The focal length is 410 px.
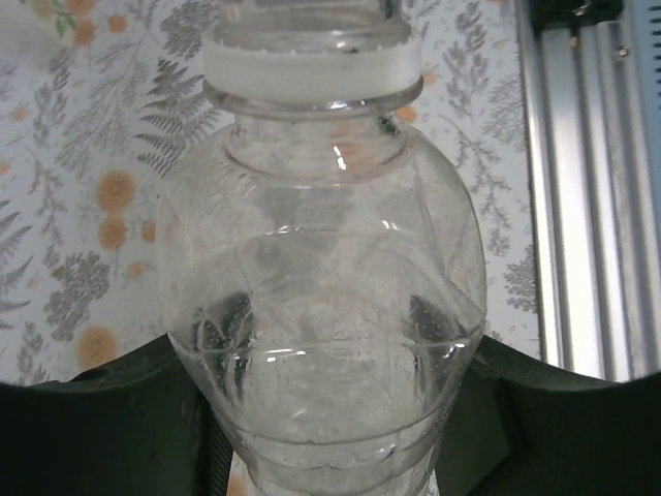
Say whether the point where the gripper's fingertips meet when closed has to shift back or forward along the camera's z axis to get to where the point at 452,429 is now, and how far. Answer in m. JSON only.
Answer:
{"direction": "back", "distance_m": 0.050}

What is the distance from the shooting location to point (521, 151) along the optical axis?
1.101 feet

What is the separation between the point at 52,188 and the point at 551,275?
1.507ft

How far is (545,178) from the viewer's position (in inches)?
13.01

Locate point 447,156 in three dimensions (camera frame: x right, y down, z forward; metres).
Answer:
(0.103, -0.078, 0.342)

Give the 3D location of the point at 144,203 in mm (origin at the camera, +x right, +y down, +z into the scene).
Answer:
(-170, -43, 375)

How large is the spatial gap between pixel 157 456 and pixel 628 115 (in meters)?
0.41

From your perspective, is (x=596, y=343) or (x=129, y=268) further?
(x=129, y=268)

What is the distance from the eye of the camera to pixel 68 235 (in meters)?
0.38

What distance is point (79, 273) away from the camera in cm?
37.5

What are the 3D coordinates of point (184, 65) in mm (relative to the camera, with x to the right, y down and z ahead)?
(-138, -178, 389)

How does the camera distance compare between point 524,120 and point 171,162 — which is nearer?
point 524,120

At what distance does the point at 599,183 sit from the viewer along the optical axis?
0.32 m

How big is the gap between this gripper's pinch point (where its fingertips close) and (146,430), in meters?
0.09

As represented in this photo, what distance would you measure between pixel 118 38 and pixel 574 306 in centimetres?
48.8

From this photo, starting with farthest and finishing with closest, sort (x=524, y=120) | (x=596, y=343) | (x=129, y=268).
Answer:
1. (x=129, y=268)
2. (x=524, y=120)
3. (x=596, y=343)

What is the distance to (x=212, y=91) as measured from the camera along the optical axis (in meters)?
0.38

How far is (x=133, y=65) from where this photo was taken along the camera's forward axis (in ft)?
1.30

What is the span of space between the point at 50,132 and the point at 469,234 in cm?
41.3

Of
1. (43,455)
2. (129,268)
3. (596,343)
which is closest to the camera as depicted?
(43,455)

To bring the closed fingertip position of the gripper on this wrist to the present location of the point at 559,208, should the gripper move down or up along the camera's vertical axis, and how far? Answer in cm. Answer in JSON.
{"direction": "up", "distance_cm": 5.2}

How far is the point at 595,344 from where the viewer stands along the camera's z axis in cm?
30.9

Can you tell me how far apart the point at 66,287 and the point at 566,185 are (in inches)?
17.72

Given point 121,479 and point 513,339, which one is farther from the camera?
point 513,339

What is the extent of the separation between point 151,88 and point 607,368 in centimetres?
46.6

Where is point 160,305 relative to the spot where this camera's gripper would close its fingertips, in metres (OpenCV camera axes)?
(-0.150, 0.032, 0.211)

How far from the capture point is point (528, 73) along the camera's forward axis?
344mm
